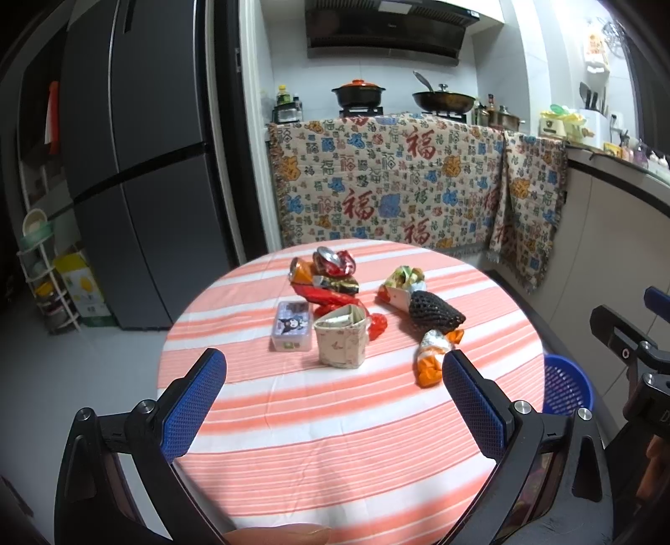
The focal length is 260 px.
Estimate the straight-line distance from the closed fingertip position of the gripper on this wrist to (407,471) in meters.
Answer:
0.21

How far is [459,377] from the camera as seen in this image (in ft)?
0.29

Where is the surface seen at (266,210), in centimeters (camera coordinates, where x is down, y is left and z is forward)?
(-24.4, 24.9, 90.3)

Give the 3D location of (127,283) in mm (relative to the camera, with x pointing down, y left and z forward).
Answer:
(31, 1008, 962)

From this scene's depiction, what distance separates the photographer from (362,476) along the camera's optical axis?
0.22 meters

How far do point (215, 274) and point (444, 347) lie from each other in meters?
0.94

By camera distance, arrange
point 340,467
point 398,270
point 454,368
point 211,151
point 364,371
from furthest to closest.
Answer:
1. point 211,151
2. point 398,270
3. point 364,371
4. point 340,467
5. point 454,368

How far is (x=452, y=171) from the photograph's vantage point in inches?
35.81

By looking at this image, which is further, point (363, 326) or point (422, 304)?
point (422, 304)

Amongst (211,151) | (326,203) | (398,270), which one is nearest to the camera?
(398,270)

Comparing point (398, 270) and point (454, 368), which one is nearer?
point (454, 368)

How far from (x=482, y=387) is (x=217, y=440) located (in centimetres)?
31.7

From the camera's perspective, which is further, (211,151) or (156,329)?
(156,329)

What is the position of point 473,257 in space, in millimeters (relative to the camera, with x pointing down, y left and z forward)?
(-96, -694, 1152)

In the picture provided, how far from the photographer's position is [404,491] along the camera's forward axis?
7.70 inches

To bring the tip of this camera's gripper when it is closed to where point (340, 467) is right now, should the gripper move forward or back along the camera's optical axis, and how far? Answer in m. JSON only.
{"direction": "forward", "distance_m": 0.099}

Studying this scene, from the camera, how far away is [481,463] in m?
0.20

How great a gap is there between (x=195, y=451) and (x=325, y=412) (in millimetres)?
181

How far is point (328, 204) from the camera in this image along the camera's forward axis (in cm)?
95.8

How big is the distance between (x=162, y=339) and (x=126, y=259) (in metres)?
0.47

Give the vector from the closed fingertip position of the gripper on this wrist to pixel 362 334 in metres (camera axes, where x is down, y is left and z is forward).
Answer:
(0.040, -0.037, 0.199)

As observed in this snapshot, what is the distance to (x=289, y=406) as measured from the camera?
12.01 inches

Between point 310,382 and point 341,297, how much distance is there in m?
0.15

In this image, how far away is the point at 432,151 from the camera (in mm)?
863

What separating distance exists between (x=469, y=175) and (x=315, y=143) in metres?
0.65

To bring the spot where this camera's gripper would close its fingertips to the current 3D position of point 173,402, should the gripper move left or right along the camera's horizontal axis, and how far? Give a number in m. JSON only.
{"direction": "left", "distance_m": 0.052}

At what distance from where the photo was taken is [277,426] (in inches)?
10.96
